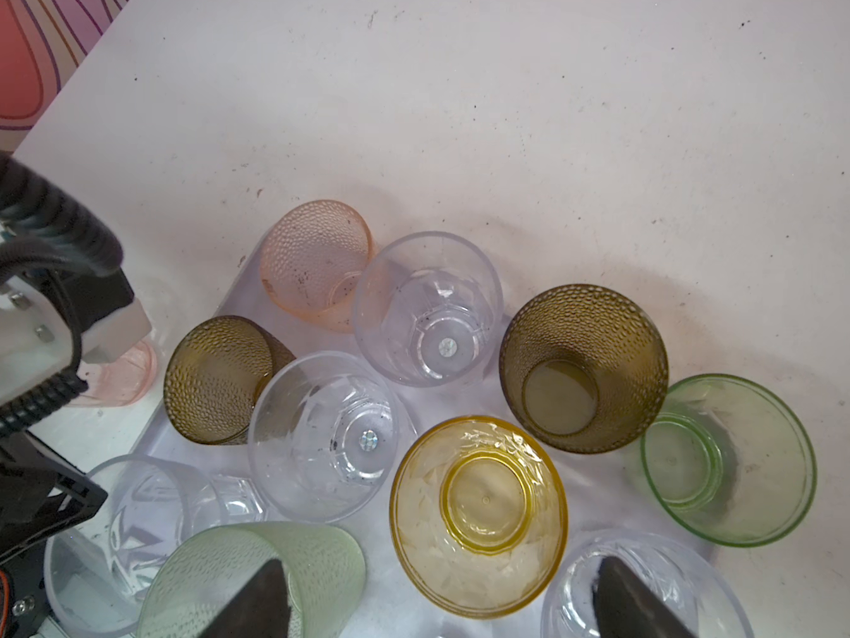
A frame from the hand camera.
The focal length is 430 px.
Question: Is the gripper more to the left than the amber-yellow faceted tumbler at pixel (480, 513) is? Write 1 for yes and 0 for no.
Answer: 1

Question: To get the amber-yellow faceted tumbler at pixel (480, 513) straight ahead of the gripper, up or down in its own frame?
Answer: down

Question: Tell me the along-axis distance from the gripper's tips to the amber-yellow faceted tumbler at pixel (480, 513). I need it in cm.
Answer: 13.8 centimeters

